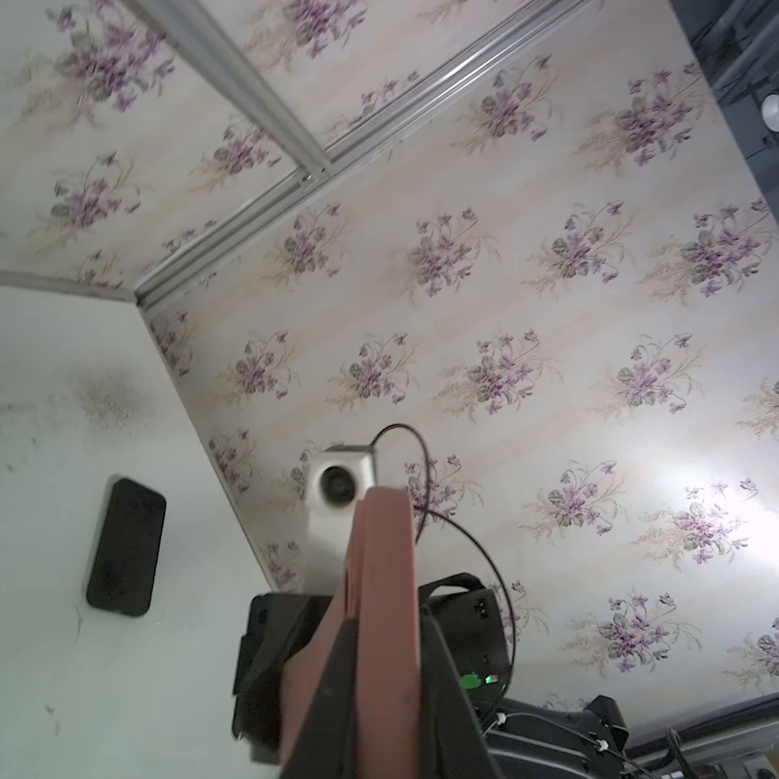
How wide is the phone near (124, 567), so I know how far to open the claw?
7.0 cm

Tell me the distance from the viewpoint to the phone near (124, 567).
51.9 cm

